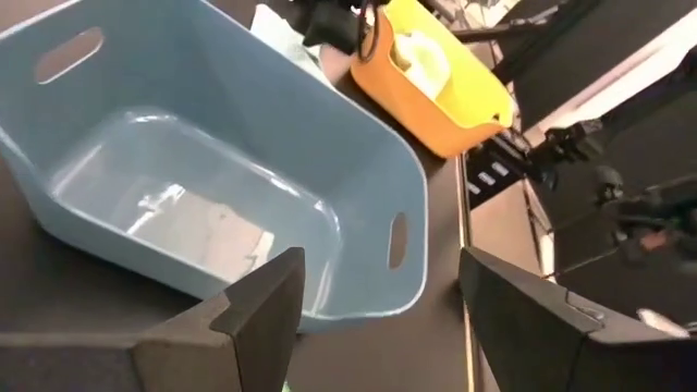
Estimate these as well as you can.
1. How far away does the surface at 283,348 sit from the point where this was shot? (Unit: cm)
~8.5 cm.
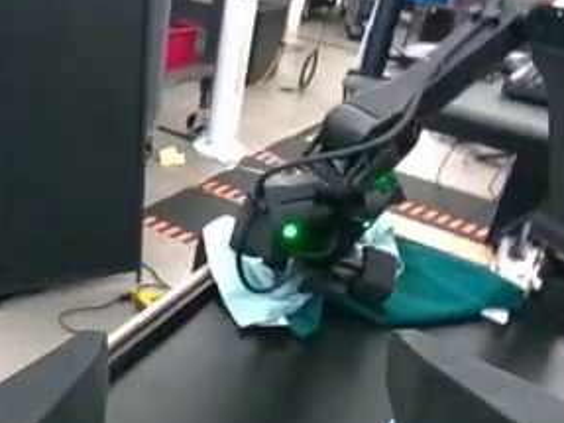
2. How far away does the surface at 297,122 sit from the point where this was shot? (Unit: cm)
~412.2 cm.
